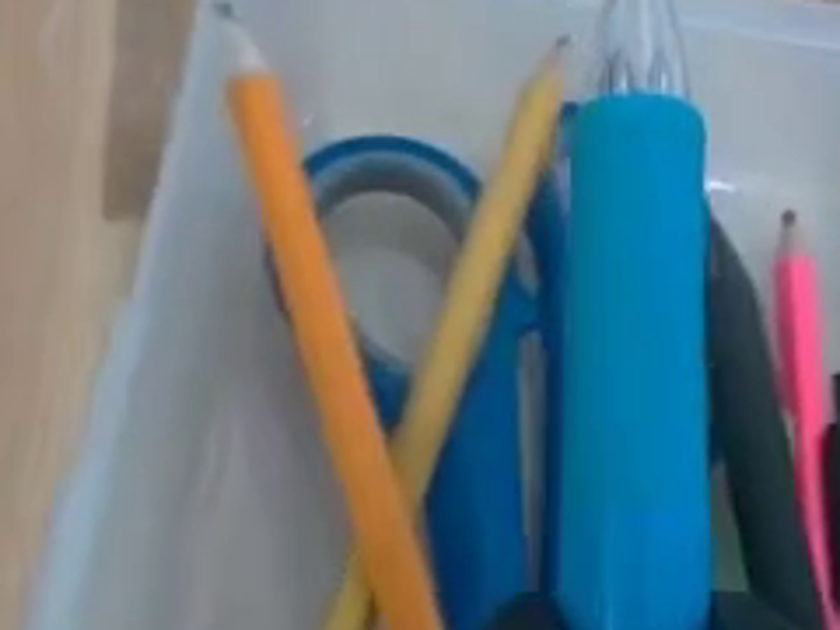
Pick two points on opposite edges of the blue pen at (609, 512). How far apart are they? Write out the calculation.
True size: about 1.4 cm
Endpoints: (554, 512), (708, 512)
Size in the image = 708 - 554 = 154 px
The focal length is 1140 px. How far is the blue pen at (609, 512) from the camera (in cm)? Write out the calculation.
Distance = focal length * true size / size in the image = 1140 * 1.4 / 154 = 10.4 cm
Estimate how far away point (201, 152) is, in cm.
15.9
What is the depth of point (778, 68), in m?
0.190
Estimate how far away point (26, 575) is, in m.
0.163
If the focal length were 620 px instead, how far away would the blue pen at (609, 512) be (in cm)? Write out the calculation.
Distance = focal length * true size / size in the image = 620 * 1.4 / 154 = 5.6 cm
